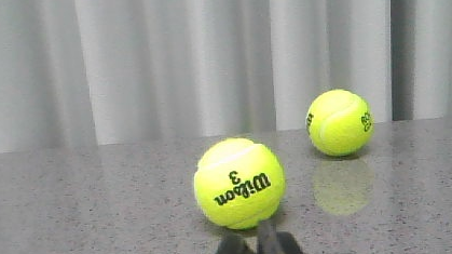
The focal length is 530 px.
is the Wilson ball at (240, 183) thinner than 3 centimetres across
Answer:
No
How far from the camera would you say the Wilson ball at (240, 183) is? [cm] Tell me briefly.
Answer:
Close to 37.1 centimetres.
